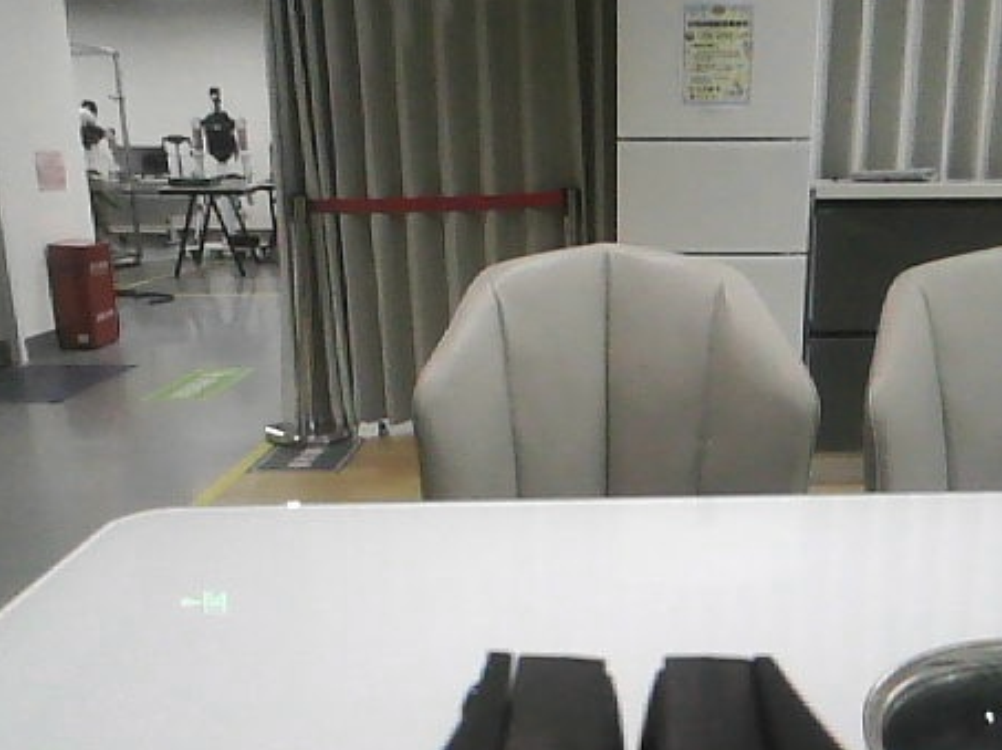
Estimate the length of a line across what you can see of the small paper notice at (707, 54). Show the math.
True size ~ 19.6 cm
Edges: (682, 54), (753, 54)
Size in pixels = 753 - 682 = 71 px
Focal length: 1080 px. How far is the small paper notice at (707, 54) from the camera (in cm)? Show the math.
Distance from the camera = focal length * true size / size in pixels = 1080 * 19.6 / 71 = 298.1 cm
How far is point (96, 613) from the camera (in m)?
0.67
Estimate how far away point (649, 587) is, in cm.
72.1
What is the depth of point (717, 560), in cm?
76.5
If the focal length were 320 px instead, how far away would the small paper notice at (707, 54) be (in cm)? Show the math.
Distance from the camera = focal length * true size / size in pixels = 320 * 19.6 / 71 = 88.3 cm
